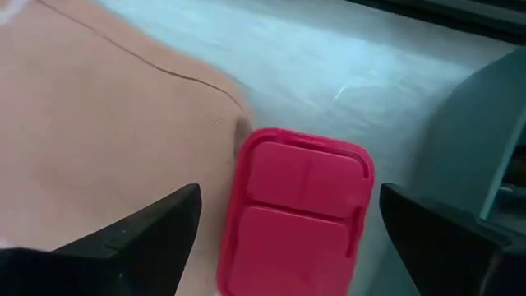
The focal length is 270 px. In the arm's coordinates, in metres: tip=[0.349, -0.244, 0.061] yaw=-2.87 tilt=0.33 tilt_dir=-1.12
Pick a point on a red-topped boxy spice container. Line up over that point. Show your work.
Red-topped boxy spice container: pixel (293, 215)
Spot straight below the gripper: (293, 193)
Error right in the image ~ 0.000 m
Error up in the image ~ -0.006 m
Image right, in the arm's axes = (cos(yaw), sin(yaw)) = (cos(-2.87), sin(-2.87)) = (-0.963, -0.268)
Image up, in the arm's axes = (-sin(yaw), cos(yaw)) = (0.268, -0.963)
Move = error right * image right + error up * image up = 0.000 * (-0.963, -0.268) + (-0.006) * (0.268, -0.963) = (-0.002, 0.006) m
New position = tip + move = (0.349, -0.244) + (-0.002, 0.006) = (0.347, -0.238) m
Distance to move = sqrt((-0.002)**2 + 0.006**2) = 0.006 m
Lined up to begin with (within 0.02 m)? 0.006 < 0.02, so yes
